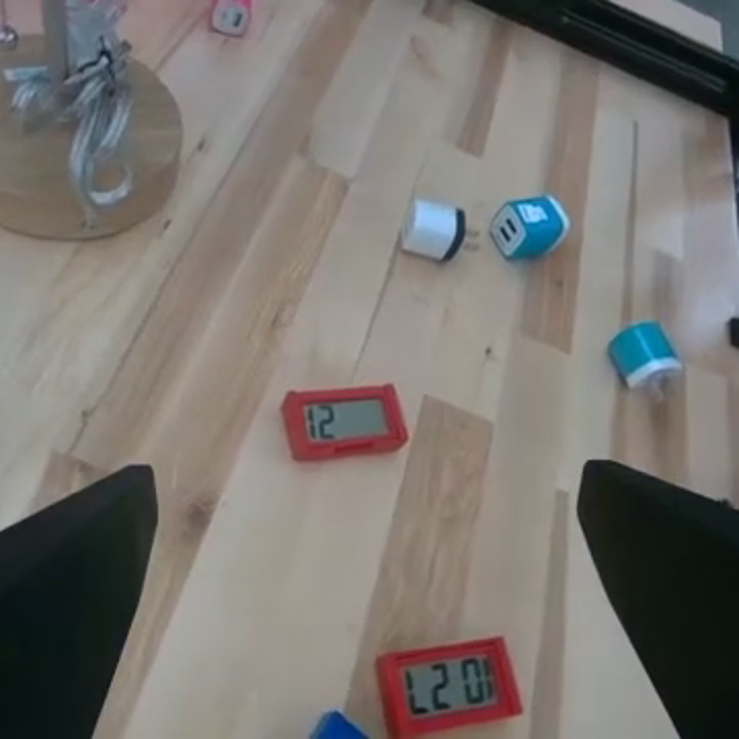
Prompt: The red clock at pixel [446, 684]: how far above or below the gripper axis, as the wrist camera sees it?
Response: Moving 0.184 metres down aligns it.

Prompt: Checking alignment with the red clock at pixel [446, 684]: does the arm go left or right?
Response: I'd say right.

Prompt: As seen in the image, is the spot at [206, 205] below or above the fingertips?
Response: The spot at [206, 205] appears above the fingertips in the image.

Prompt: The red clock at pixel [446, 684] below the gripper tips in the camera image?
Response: Yes.

